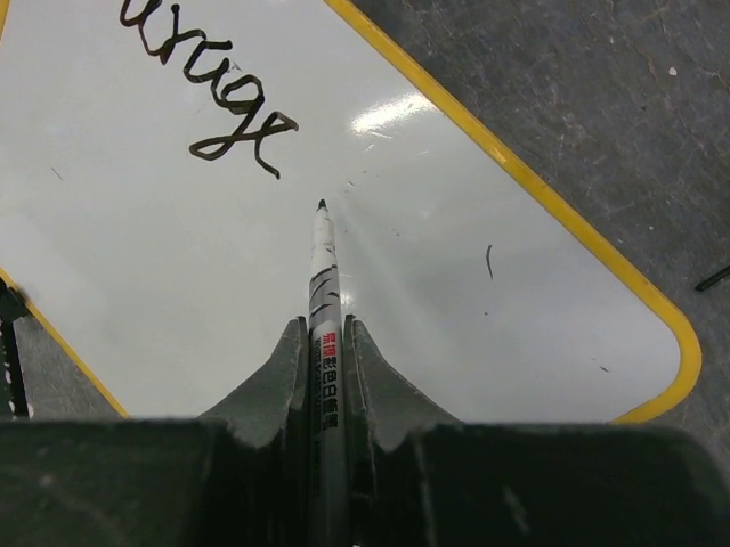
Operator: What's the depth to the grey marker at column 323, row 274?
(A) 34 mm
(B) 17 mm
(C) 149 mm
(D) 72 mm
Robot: (C) 149 mm
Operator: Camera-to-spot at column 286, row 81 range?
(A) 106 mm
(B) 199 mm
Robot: (B) 199 mm
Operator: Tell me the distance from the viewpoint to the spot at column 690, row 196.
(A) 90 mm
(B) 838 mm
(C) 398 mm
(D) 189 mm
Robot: (C) 398 mm
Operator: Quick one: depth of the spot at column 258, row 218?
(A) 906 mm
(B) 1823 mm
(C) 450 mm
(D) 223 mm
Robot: (D) 223 mm
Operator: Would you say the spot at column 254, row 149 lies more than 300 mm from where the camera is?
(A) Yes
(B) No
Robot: (B) No
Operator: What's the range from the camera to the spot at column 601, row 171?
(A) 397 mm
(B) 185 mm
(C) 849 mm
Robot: (A) 397 mm
